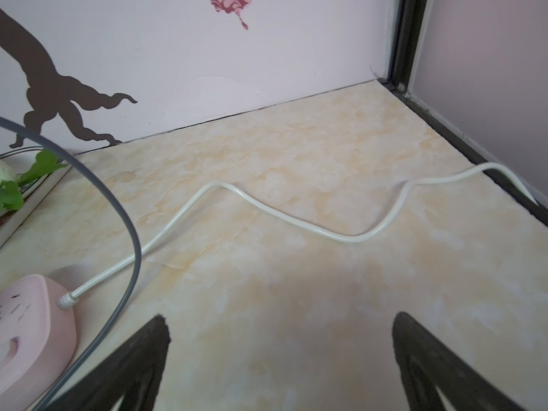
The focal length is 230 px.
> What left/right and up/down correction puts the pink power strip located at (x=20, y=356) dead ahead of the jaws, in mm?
181 mm left, then 75 mm down
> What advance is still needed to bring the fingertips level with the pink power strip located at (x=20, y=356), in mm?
roughly 33 mm
